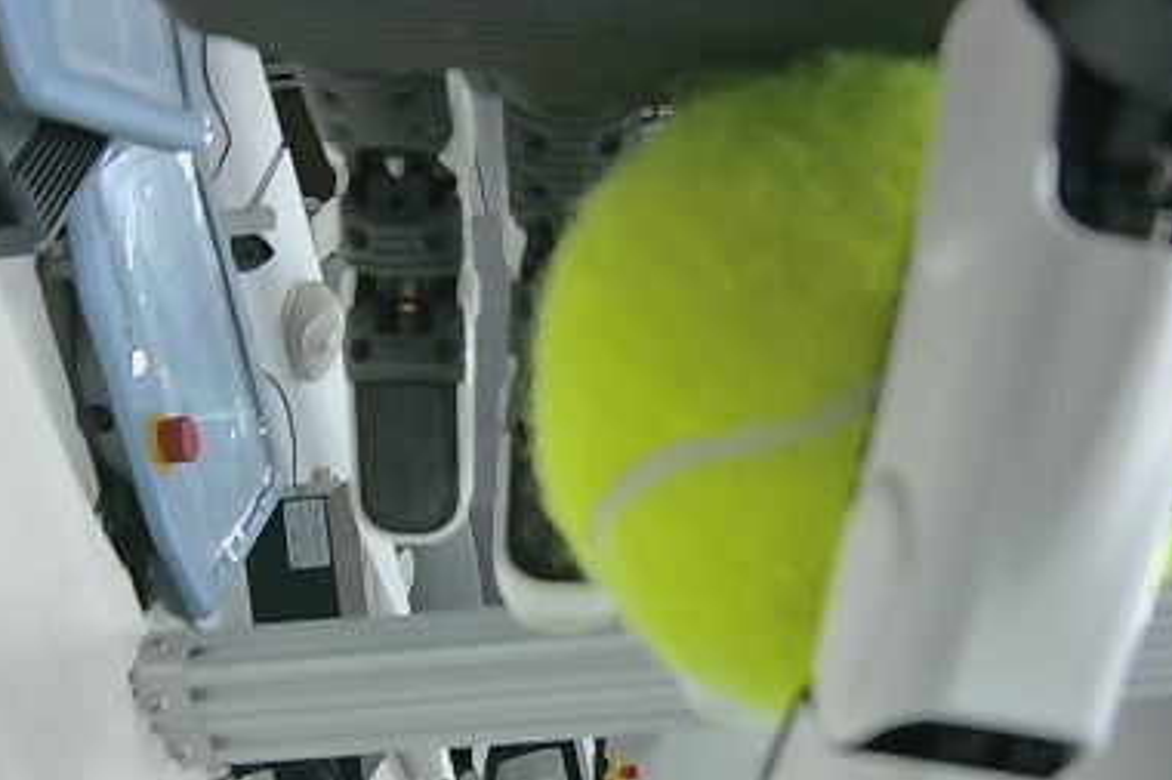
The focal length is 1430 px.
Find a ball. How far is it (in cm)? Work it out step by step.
Location: (717, 306)
Opposite edges: (641, 634), (770, 78)
Span in the image = sqrt((770 - 641)**2 + (634 - 78)**2) = 571 px
Real span ~ 4.4 cm
Distance = focal length * real span / span in the image = 1430 * 4.4 / 571 = 11.0 cm
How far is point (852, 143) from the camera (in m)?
0.099
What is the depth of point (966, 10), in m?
0.080
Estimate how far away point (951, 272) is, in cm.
8.0
